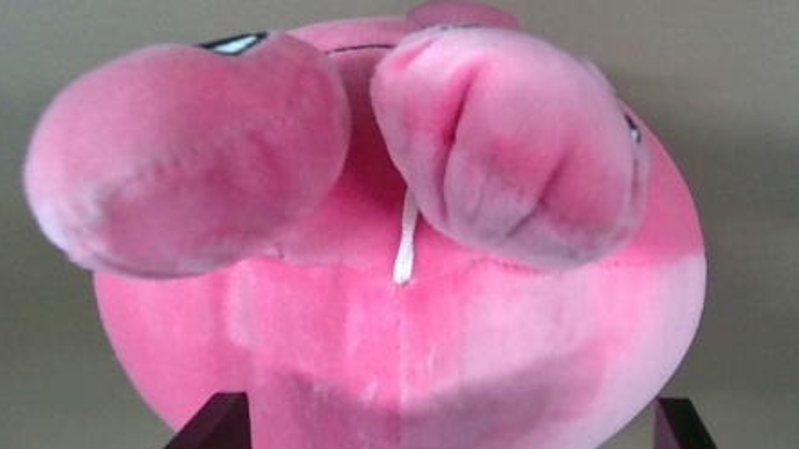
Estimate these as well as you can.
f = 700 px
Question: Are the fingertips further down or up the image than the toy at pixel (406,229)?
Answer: down

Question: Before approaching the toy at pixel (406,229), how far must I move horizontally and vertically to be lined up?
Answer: 1.0 centimeters to the left and 4.8 centimeters up

